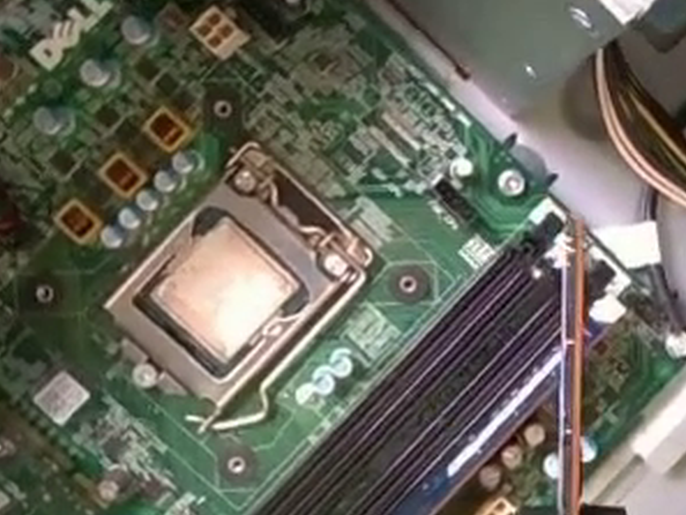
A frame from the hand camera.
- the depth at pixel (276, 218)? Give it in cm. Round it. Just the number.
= 27
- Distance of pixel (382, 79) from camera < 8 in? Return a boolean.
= False
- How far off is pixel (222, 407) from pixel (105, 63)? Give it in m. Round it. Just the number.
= 0.11
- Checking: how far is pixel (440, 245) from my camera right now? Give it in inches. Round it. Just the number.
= 11
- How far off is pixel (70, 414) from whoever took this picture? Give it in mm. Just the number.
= 286
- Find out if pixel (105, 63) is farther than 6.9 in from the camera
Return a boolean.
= True
